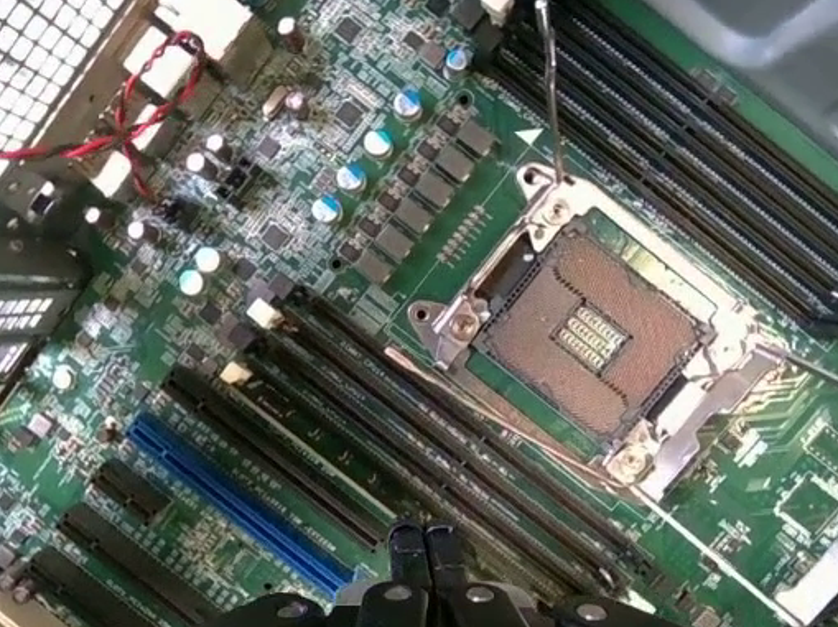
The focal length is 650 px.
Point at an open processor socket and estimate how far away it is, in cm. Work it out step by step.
Pixel: (590, 329)
Endpoints: (491, 255), (704, 423)
Size in the image = √((704 − 491)² + (423 − 255)²) = 271 px
Physical size ≈ 8.4 cm
Depth = focal length × physical size ÷ size in the image = 650 × 8.4 ÷ 271 = 20.1 cm
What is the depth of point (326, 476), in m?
0.218
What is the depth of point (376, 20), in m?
0.206
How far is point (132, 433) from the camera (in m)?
0.212
